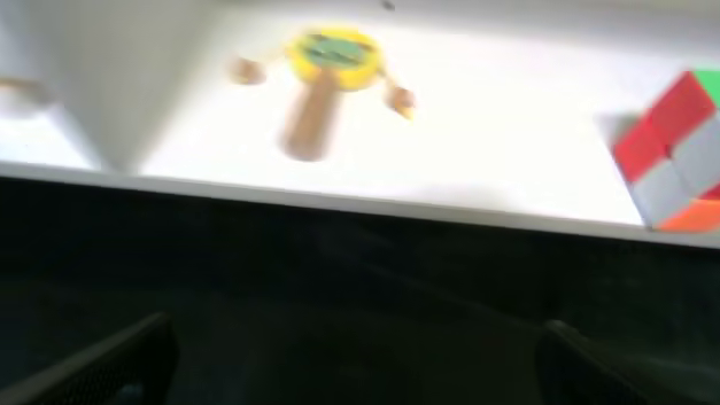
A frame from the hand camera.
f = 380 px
Operator: depth of the wooden handle located at x=320, y=77
Use centimeters. Format: JSON
Robot: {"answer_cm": 20.6}
Operator: What's the depth of the spot at x=431, y=28 in this frame? Use centimeters. Format: JSON
Robot: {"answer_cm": 23.2}
Operator: What's the distance to the spot at x=694, y=387 from the camera position? Use centimeters. Format: JSON
Robot: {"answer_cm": 21.3}
